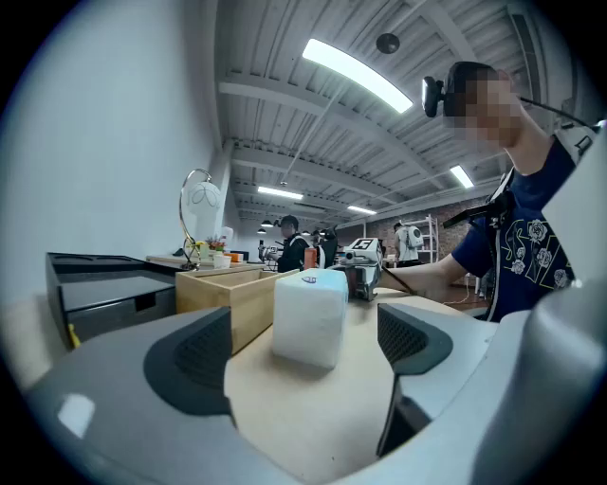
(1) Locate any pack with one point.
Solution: column 309, row 315
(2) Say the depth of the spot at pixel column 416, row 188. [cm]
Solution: 338
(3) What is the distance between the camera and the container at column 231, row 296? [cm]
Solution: 14
